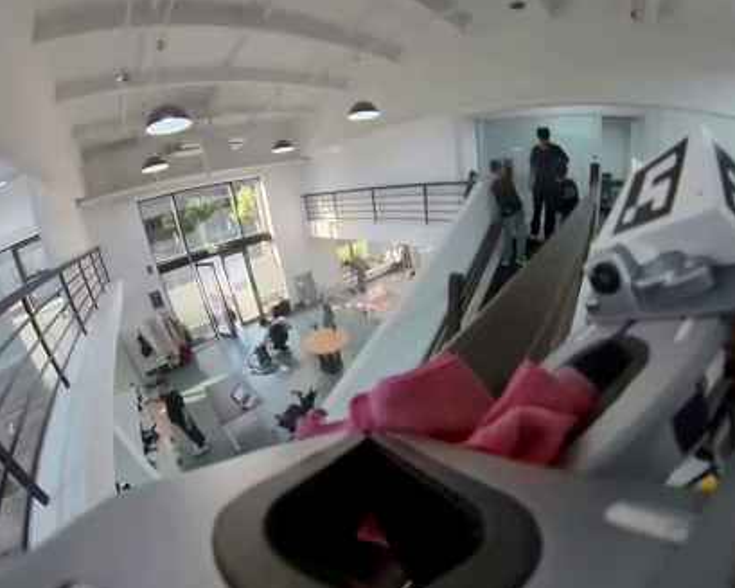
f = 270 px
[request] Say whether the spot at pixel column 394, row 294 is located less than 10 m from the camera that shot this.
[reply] yes
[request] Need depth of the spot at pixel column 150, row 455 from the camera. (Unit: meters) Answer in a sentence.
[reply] The z-distance from the camera to the spot at pixel column 150, row 455 is 2.51 m.
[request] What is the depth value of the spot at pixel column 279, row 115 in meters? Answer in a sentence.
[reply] From the lens, the spot at pixel column 279, row 115 is about 5.75 m away.
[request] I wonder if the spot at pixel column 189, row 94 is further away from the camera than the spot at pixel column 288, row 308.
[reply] no
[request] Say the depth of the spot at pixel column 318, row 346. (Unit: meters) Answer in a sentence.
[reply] The spot at pixel column 318, row 346 appears at a camera distance of 5.47 m.
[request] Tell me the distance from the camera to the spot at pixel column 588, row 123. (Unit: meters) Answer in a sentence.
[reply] The camera sees the spot at pixel column 588, row 123 at a depth of 3.93 m.
